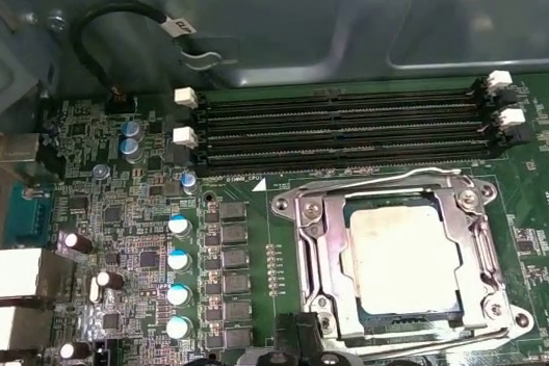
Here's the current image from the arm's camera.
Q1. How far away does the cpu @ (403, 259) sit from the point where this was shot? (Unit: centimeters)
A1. about 17.0 centimeters

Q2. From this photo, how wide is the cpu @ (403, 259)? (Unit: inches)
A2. about 1.9 inches

